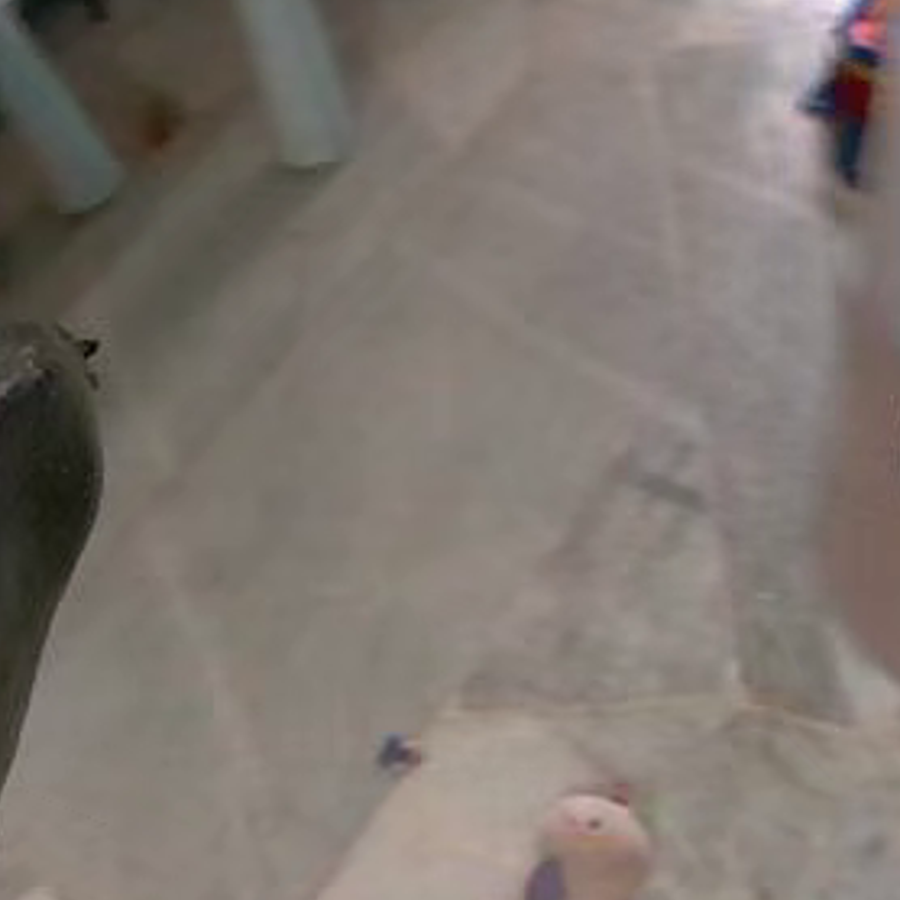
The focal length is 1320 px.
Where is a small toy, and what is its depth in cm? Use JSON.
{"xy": [590, 875], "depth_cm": 82.7}
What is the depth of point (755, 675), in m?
0.905
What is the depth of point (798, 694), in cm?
89.3
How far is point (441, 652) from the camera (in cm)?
95.2
